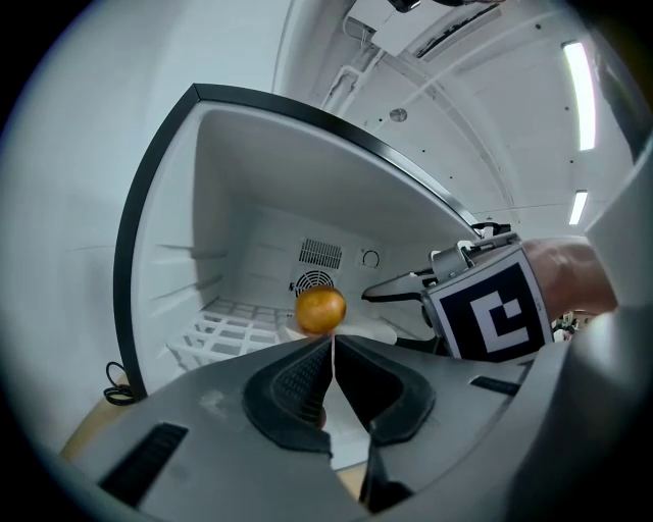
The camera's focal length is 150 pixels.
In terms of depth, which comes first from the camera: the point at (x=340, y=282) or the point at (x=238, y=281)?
The point at (x=238, y=281)

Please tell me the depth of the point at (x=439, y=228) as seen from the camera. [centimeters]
18.8 cm

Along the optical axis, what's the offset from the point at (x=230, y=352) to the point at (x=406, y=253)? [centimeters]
19.2 cm

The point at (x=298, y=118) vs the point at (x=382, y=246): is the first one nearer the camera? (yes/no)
Yes

